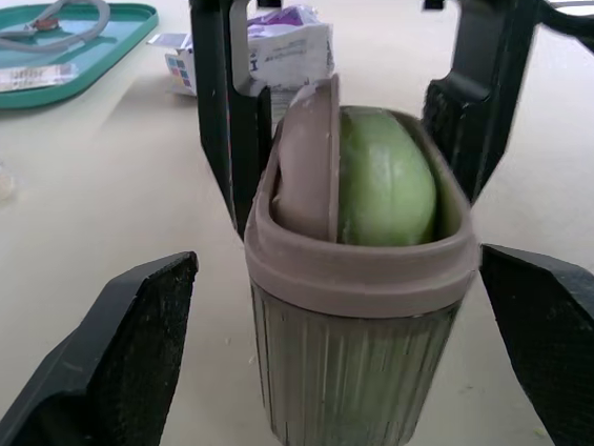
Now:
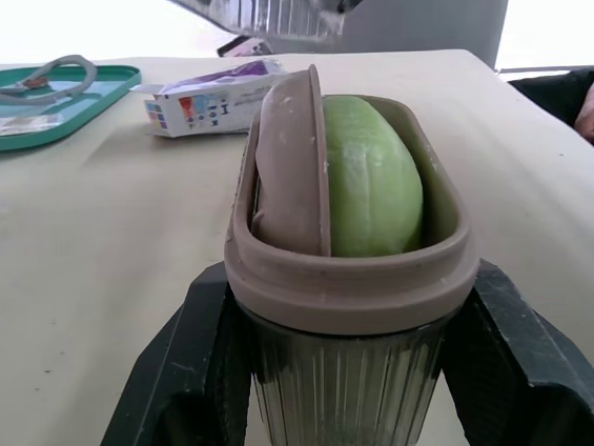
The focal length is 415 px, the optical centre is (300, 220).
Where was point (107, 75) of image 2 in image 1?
[122, 14]
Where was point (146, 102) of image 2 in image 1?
[167, 56]
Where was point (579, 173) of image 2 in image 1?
out of view
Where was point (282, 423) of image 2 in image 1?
on the gripper
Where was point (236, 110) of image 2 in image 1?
[266, 67]
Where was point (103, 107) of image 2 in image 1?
[120, 56]
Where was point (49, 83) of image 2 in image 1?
[60, 24]
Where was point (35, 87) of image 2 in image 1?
[45, 29]
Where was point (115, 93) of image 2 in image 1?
[132, 37]
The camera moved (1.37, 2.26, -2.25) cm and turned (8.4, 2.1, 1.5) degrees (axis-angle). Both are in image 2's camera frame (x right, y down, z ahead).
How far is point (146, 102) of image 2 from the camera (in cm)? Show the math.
Match in image 1: (167, 56)
Lens distortion: small
Without the rotation = (167, 56) rotated by (-8.4, -2.1, -1.5) degrees = (153, 125)
Shift in y = 125 - 102 = 23 px
Pixels from centre = 125 - 220 = -95 px
Depth = (focal length * move down - pixels from centre * move ahead) / shift = (415 * 2.26 - (-95) * (-2.25)) / 23 = (937.9 - 213.75) / 23 = 724.15 / 23 = 31.5 cm
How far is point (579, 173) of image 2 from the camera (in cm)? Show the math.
Match in image 1: out of view, so can't triangulate
Estimated depth ~ 26.3 cm
